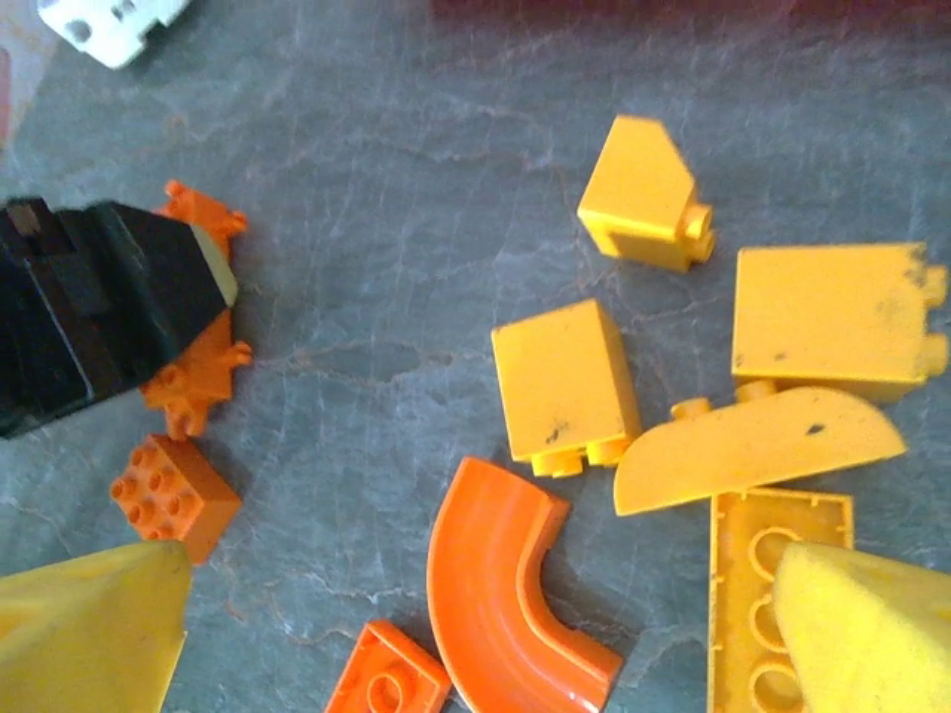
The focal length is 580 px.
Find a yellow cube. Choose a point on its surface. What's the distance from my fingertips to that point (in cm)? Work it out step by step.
Where the fingertips would meet: at (483, 570), depth ≈ 9.3 cm
Yellow cube: at (569, 401), depth ≈ 15.5 cm
Ahead = object depth - fingertip depth = 15.5 - 9.3 = 6.2 cm
Right of the fingertips ≈ 2.3 cm
Down from the fingertips ≈ -2.2 cm
Straight-line distance = √(ahead² + right² + down²) = √(6.2² + 2.3² + (-2.2)²) = 7.0 cm
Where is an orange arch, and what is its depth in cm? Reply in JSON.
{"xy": [513, 660], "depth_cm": 16.3}
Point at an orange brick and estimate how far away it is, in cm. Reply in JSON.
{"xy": [170, 493], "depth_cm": 22.7}
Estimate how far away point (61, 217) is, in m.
0.189
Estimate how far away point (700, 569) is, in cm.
16.1
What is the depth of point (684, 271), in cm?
17.9
